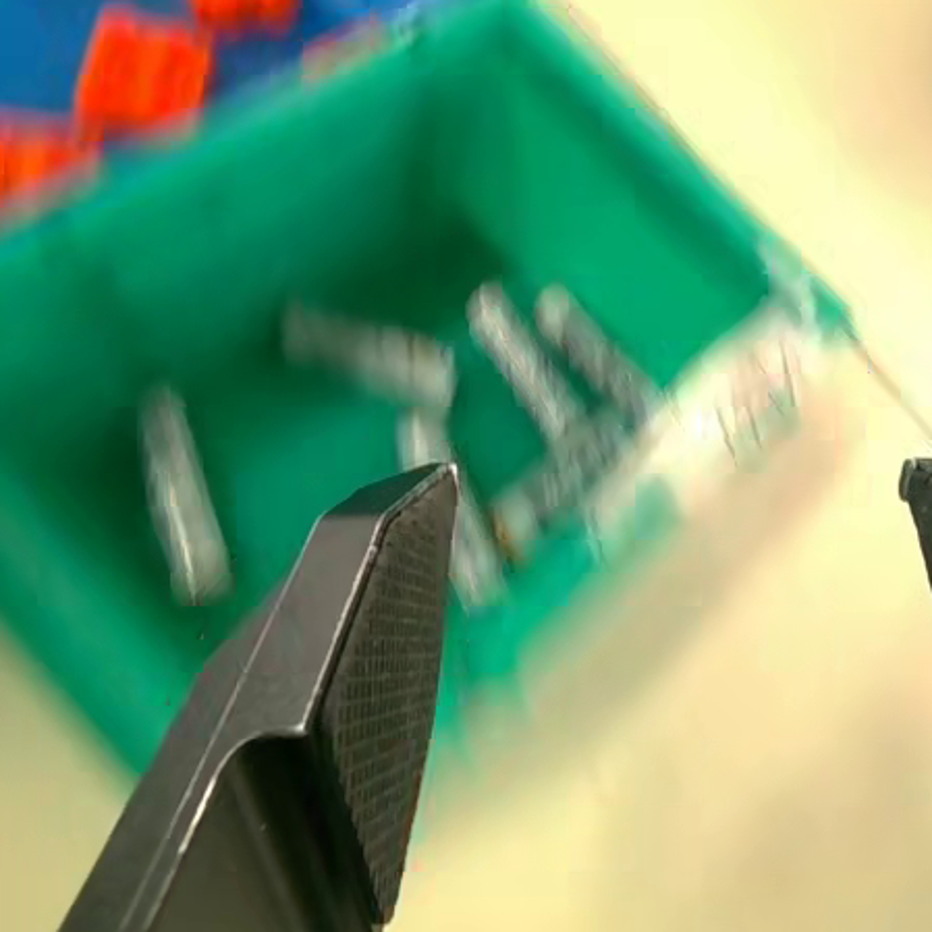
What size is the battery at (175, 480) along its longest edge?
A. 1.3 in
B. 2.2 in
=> B
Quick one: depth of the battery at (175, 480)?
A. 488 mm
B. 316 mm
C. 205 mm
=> C
